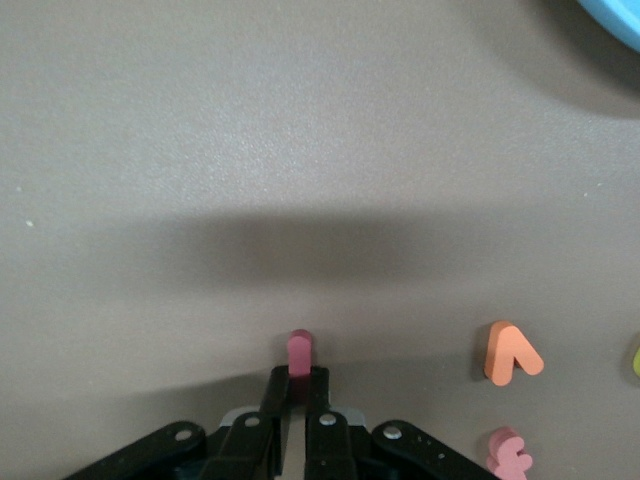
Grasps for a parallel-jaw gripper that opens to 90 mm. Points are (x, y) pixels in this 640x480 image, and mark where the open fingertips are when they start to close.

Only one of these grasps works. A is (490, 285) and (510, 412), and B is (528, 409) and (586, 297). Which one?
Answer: A

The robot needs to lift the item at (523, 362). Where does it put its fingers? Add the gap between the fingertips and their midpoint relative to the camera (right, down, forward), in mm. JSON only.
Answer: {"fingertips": [[471, 408], [536, 298]], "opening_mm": 54, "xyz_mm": [76, 46, 161]}

